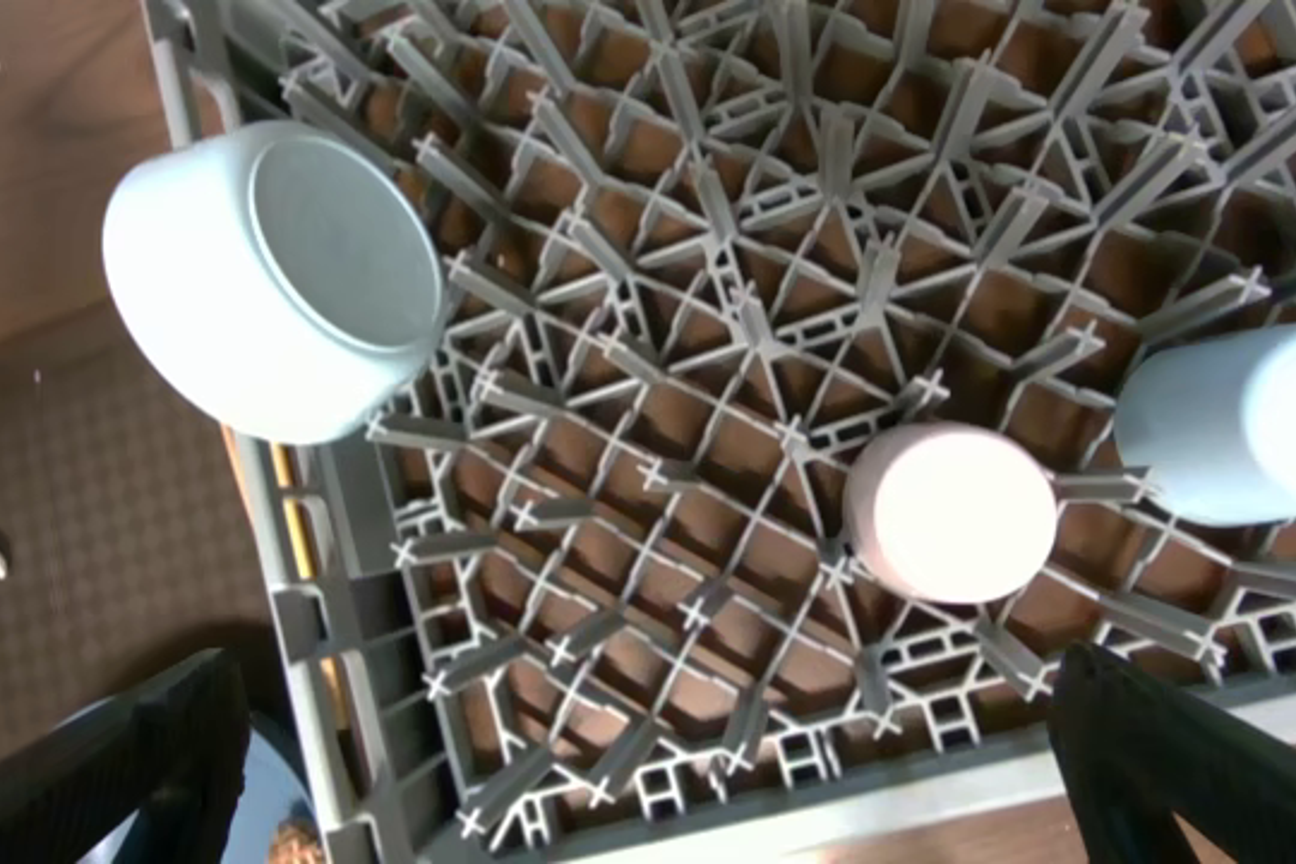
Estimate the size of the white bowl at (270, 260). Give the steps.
Real size ≈ 10.5 cm
Edges: (207, 140), (352, 429)
Size in the image = √((352 - 207)² + (429 - 140)²) = 323 px
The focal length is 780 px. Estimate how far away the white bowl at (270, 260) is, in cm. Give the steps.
Depth = focal length × real size / size in the image = 780 × 10.5 / 323 = 25.4 cm
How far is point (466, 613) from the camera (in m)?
0.383
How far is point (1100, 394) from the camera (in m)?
0.334
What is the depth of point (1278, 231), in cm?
33.0
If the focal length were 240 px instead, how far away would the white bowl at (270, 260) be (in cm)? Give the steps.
Depth = focal length × real size / size in the image = 240 × 10.5 / 323 = 7.8 cm
